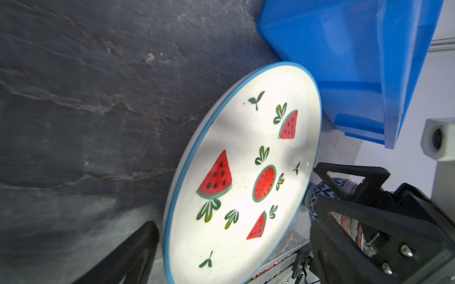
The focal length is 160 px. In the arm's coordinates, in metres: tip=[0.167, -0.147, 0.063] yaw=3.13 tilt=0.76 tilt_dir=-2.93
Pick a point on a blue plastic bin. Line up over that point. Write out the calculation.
Blue plastic bin: pixel (361, 42)
Going straight down, the gripper lands at: (203, 208)
Error right in the picture: about 0.100 m
Error up in the picture: about 0.102 m
Picture right, in the arm's axes = (cos(yaw), sin(yaw)) = (cos(3.13), sin(3.13)) = (-1.000, 0.012)
Picture up, in the arm's axes = (-sin(yaw), cos(yaw)) = (-0.012, -1.000)
Move = error right * picture right + error up * picture up = 0.100 * (-1.000, 0.012) + 0.102 * (-0.012, -1.000) = (-0.101, -0.101) m
Target = tip + move = (0.167, -0.147) + (-0.101, -0.101) = (0.066, -0.248) m
Length of the move = sqrt((-0.101)^2 + (-0.101)^2) = 0.143 m
Already lined up (within 0.02 m)? 0.143 >= 0.02, so no
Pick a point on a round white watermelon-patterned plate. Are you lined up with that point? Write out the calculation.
Round white watermelon-patterned plate: pixel (240, 180)
Going straight down, the gripper lands at: (203, 208)
Error right in the picture: about 0.042 m
Error up in the picture: about 0.001 m
Picture right, in the arm's axes = (cos(yaw), sin(yaw)) = (cos(3.13), sin(3.13)) = (-1.000, 0.012)
Picture up, in the arm's axes = (-sin(yaw), cos(yaw)) = (-0.012, -1.000)
Move = error right * picture right + error up * picture up = 0.042 * (-1.000, 0.012) + 0.001 * (-0.012, -1.000) = (-0.042, 0.000) m
Target = tip + move = (0.167, -0.147) + (-0.042, 0.000) = (0.125, -0.147) m
Length of the move = sqrt((-0.042)^2 + 0.000^2) = 0.042 m
Lined up (within 0.02 m)? 0.042 >= 0.02, so no
